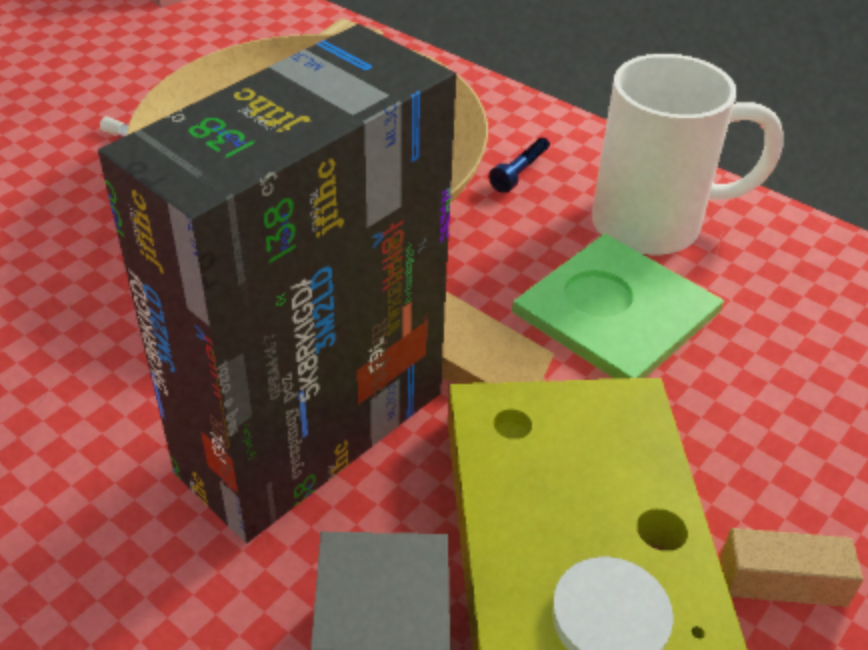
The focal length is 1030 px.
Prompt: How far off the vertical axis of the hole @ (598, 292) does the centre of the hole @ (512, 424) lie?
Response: Around 5.0 inches

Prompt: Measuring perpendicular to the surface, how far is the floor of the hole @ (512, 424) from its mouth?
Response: Around 0.4 inches

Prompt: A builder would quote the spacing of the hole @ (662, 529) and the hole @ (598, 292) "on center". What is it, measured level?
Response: Around 6.8 inches

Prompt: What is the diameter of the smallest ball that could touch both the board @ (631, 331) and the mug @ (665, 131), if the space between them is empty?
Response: Around 0.2 inches

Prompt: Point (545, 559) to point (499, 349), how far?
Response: Around 5.7 inches

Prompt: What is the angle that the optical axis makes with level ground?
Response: Around 45°

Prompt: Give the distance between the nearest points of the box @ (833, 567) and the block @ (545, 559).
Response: Around 0.3 inches

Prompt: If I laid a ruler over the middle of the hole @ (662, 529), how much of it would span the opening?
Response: Around 0.9 inches

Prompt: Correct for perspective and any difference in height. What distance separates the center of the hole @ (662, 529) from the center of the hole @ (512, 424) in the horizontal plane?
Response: Around 3.3 inches

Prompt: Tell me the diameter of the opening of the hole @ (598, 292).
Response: Around 1.5 inches

